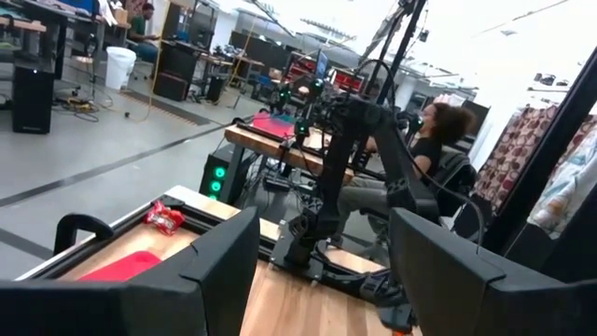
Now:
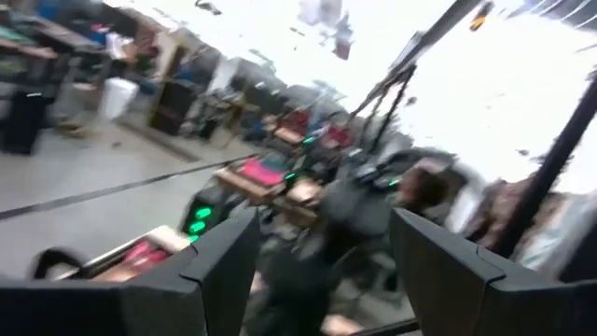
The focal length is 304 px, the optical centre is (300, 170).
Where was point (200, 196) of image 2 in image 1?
[215, 156]
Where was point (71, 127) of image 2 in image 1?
[78, 102]
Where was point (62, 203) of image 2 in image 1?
[84, 177]
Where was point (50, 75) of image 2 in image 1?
[45, 49]
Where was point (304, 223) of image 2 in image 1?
[320, 173]
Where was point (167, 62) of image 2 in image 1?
[162, 23]
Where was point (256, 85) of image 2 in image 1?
[258, 37]
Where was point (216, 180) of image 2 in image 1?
[229, 137]
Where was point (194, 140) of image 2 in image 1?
[202, 102]
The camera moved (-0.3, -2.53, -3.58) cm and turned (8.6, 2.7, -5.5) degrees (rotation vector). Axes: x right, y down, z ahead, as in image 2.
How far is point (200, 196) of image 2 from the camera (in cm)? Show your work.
In image 1: (215, 156)
Lens distortion: small
Corrected for the turn = (215, 156) rotated by (-8.6, -2.7, 5.5) degrees = (199, 193)
Parallax in y = 193 − 196 = -3 px, too small to triangulate
Estimated depth ≈ 224.9 cm
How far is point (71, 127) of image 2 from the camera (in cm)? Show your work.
In image 1: (78, 102)
Lens distortion: small
Corrected for the turn = (78, 102) rotated by (-8.6, -2.7, 5.5) degrees = (67, 125)
Parallax in x = 67 − 71 = -4 px, too small to triangulate
Estimated depth ≈ 360.1 cm
